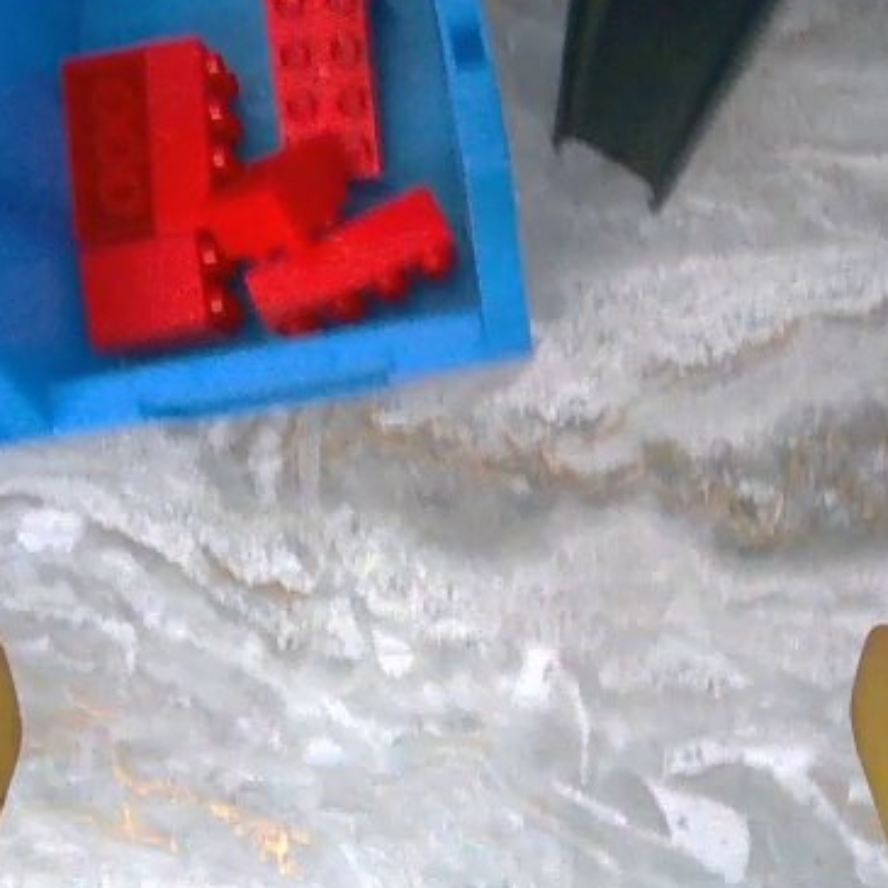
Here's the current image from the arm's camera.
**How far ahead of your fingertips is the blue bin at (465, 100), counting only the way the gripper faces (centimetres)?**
~14.6 centimetres

